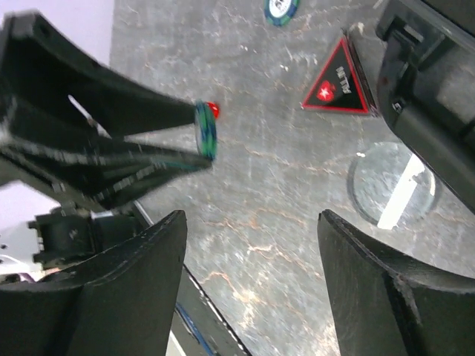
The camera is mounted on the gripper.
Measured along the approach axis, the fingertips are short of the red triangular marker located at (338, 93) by 0.115 metres.
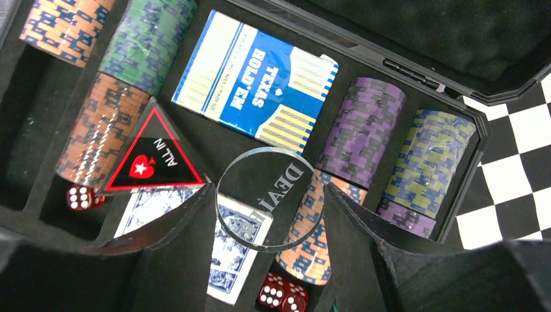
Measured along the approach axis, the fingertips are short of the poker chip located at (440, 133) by 0.044 metres.
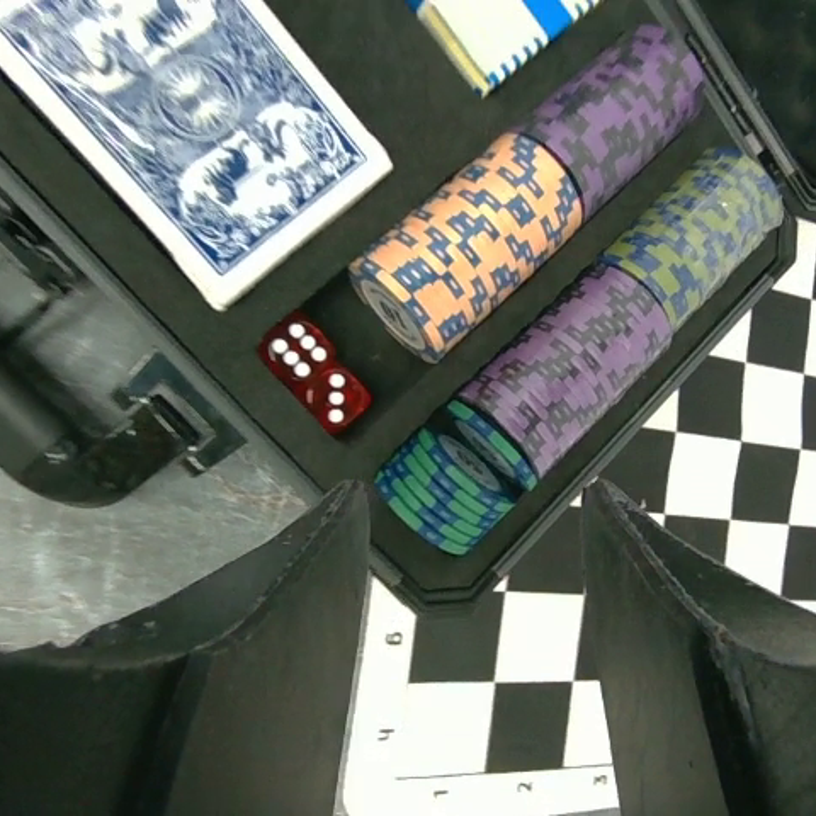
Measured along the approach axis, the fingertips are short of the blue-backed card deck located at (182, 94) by 0.107 metres.
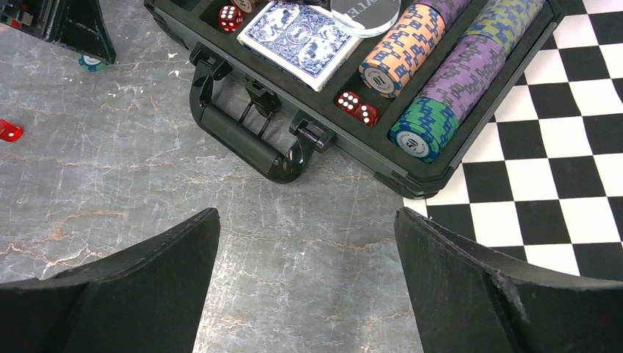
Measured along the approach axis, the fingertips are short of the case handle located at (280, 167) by 0.099 metres.
